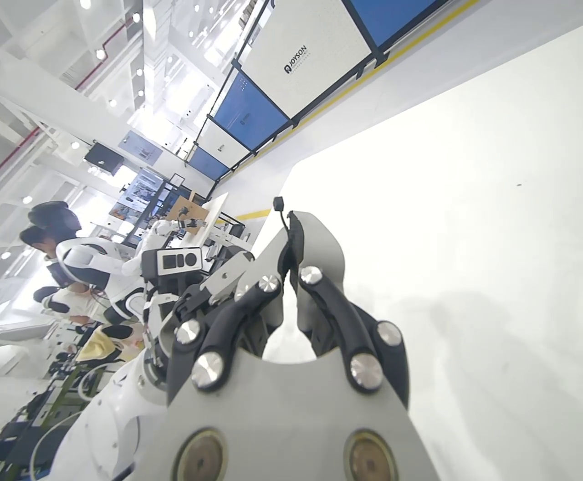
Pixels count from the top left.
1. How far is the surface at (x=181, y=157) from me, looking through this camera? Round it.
184 in
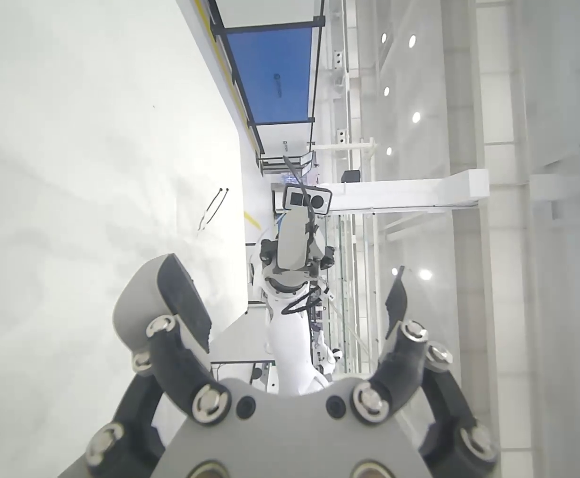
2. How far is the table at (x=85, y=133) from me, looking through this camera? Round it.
8 in
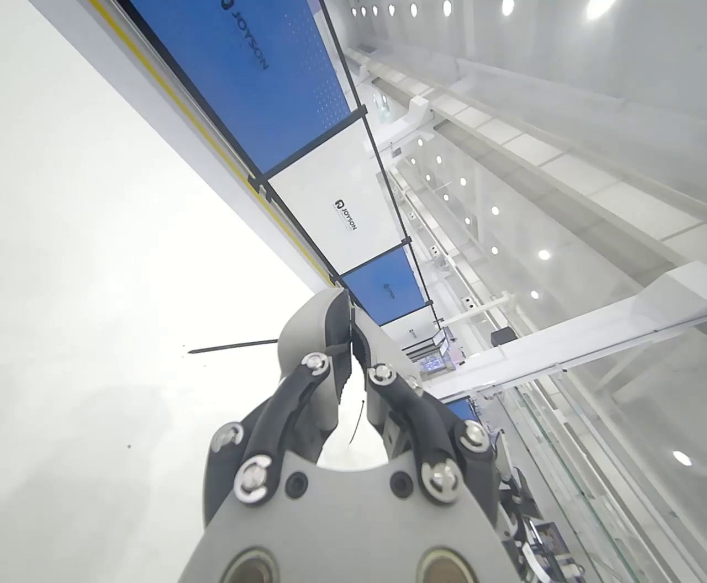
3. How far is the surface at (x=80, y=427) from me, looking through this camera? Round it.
6 in
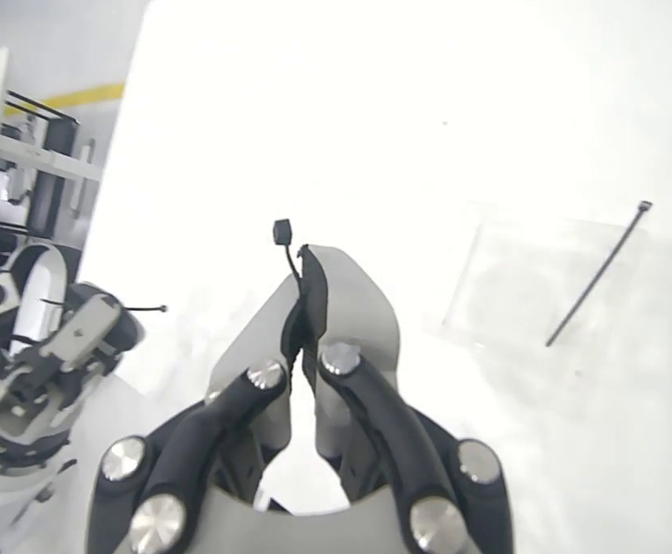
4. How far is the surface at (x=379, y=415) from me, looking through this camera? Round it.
3 in
